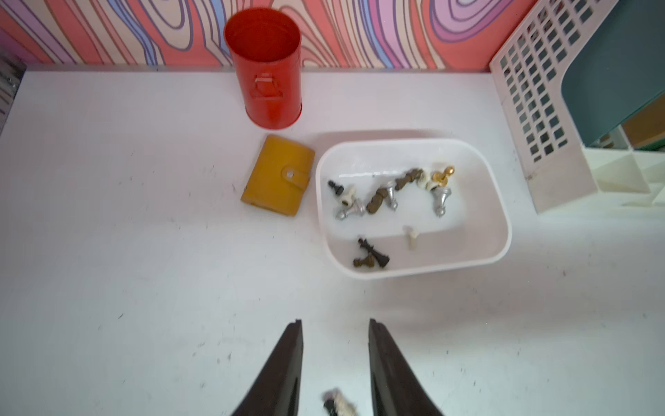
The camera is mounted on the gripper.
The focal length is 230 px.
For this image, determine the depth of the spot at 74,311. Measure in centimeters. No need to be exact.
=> About 27 centimeters from the camera.
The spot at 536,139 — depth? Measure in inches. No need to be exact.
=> About 15 inches from the camera.
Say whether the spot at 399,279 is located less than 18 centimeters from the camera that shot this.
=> no
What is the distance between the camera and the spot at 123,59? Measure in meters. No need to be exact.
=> 0.39 meters or so.
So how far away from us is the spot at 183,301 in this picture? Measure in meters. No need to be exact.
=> Somewhere near 0.28 meters.
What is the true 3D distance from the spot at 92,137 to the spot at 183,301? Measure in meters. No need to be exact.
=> Approximately 0.27 meters.
